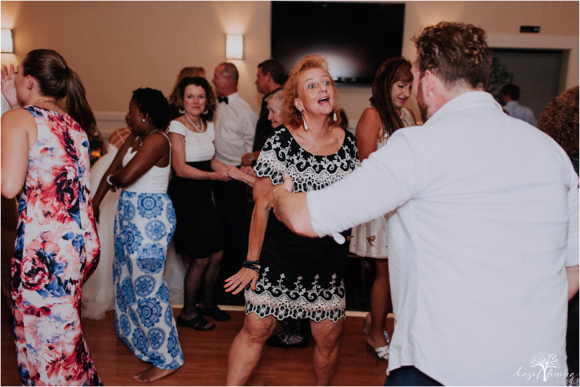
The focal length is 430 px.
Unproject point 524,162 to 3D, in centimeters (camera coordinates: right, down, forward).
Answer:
(53, -7, 98)

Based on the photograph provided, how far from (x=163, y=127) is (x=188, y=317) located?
1303 millimetres

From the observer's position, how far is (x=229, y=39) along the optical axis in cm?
532

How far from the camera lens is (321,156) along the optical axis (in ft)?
6.24

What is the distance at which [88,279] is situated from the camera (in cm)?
316

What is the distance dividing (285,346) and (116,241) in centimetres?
122

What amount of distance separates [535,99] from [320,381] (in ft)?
16.9

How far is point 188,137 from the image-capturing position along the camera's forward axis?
2777 mm

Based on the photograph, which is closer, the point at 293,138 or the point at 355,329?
the point at 293,138

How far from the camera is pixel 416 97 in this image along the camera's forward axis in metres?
1.06

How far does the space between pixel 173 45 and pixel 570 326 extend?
508 cm

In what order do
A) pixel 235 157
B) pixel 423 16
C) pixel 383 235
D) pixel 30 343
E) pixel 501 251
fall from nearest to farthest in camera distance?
pixel 501 251 → pixel 30 343 → pixel 383 235 → pixel 235 157 → pixel 423 16

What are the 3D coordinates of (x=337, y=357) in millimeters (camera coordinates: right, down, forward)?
(228, 781, 2068)

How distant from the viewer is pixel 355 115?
558 cm

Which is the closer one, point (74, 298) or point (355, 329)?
point (74, 298)

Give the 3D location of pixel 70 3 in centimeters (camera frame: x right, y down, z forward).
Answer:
(-276, -239, 545)

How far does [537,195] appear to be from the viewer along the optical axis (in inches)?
38.6

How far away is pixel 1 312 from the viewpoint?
3.04 meters

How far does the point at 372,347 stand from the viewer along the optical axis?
105 inches

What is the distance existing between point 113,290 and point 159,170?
105 centimetres

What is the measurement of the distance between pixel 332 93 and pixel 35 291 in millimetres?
1464

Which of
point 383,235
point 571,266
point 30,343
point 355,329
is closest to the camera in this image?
point 571,266
